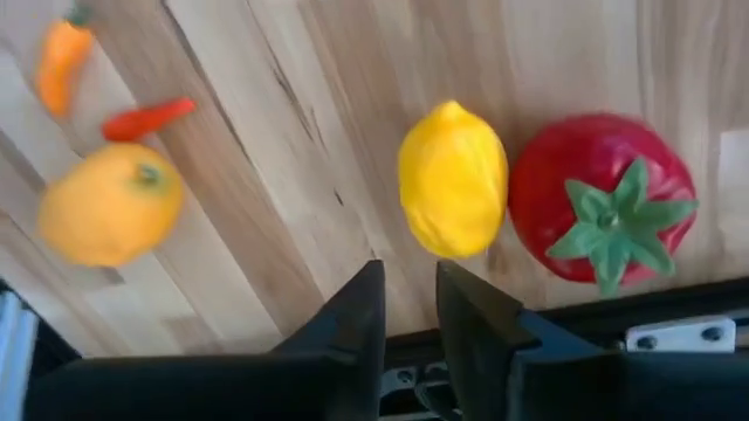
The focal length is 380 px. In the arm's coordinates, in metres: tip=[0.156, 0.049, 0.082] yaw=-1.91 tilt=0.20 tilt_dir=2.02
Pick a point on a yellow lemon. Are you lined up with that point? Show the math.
Yellow lemon: pixel (453, 178)
Going straight down, the gripper lands at: (426, 196)
Error right in the picture ≈ 0.010 m
Error up in the picture ≈ 0.008 m
Picture right, in the arm's axes = (cos(yaw), sin(yaw)) = (cos(-1.91), sin(-1.91)) = (-0.333, -0.943)
Picture up, in the arm's axes = (-sin(yaw), cos(yaw)) = (0.943, -0.333)
Move = error right * picture right + error up * picture up = 0.010 * (-0.333, -0.943) + 0.008 * (0.943, -0.333) = (0.004, -0.012) m
New position = tip + move = (0.156, 0.049) + (0.004, -0.012) = (0.160, 0.037) m
Distance to move = sqrt(0.004^2 + (-0.012)^2) = 0.013 m
Lined up (within 0.02 m)? 0.013 < 0.02, so yes
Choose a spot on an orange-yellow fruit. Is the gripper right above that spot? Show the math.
Orange-yellow fruit: pixel (110, 204)
Going straight down, the gripper lands at: (426, 196)
Error right in the picture ≈ -0.140 m
Error up in the picture ≈ -0.011 m
Picture right, in the arm's axes = (cos(yaw), sin(yaw)) = (cos(-1.91), sin(-1.91)) = (-0.333, -0.943)
Picture up, in the arm's axes = (-sin(yaw), cos(yaw)) = (0.943, -0.333)
Move = error right * picture right + error up * picture up = -0.140 * (-0.333, -0.943) + (-0.011) * (0.943, -0.333) = (0.036, 0.136) m
New position = tip + move = (0.156, 0.049) + (0.036, 0.136) = (0.192, 0.185) m
Distance to move = sqrt(0.036^2 + 0.136^2) = 0.141 m
Lined up (within 0.02 m)? 0.141 >= 0.02, so no
